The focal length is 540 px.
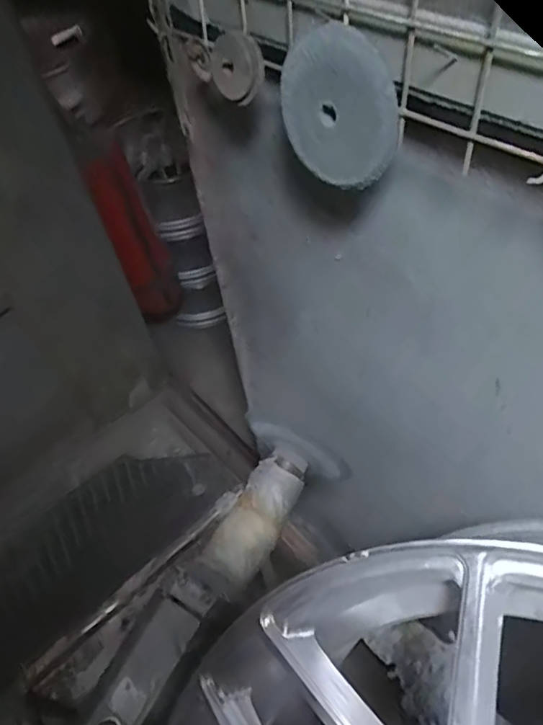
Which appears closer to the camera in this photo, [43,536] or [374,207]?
[374,207]

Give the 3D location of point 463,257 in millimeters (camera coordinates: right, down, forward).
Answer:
(172, -94, 483)

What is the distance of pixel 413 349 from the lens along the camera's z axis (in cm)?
61.2

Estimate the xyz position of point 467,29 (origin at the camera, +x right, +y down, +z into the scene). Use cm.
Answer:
(11.4, -19.4, 31.5)

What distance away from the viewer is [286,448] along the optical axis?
2.087 feet

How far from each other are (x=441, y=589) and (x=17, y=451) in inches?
50.28

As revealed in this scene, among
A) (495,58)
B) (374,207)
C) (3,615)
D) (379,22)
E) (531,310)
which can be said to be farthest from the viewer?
(3,615)

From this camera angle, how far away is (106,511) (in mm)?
1438

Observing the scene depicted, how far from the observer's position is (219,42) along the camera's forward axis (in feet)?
1.45

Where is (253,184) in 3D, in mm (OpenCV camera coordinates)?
(-21, -201, 611)

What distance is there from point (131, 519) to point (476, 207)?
1268mm

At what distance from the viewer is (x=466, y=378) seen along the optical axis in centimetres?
56.8

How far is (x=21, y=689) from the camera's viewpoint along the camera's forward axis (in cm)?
53.9

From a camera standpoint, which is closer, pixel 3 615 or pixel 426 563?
pixel 426 563

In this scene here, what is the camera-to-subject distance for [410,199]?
1.555ft

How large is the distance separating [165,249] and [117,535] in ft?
2.63

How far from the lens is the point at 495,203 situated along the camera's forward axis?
41.9cm

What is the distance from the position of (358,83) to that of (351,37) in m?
0.03

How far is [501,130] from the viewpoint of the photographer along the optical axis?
330 millimetres

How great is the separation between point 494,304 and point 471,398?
125 mm

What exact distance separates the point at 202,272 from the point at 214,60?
1236 mm

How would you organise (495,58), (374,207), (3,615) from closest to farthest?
1. (495,58)
2. (374,207)
3. (3,615)

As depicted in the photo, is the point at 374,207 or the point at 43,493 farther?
the point at 43,493
